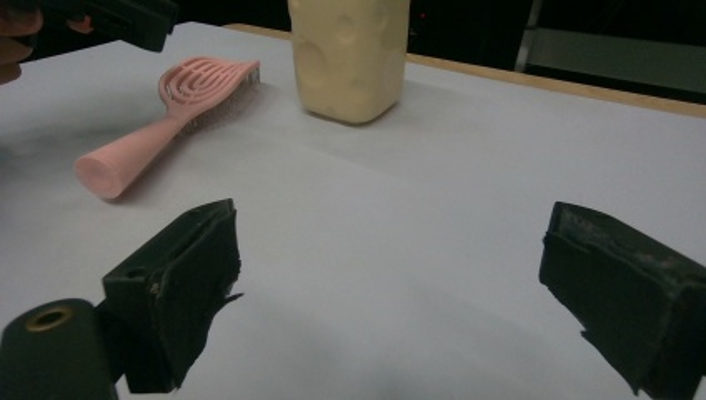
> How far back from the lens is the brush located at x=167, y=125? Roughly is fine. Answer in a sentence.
That's 28 centimeters.
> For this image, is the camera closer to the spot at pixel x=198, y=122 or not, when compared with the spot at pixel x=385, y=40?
no
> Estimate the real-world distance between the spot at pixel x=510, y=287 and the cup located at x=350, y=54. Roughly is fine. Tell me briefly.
About 20 centimeters apart.
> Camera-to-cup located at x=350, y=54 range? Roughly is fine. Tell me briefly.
Around 28 centimeters.
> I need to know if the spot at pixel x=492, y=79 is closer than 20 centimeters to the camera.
no
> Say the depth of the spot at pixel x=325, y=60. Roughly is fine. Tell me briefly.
29 centimeters from the camera.
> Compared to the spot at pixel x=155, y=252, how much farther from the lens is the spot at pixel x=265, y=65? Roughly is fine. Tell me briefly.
by 39 centimeters
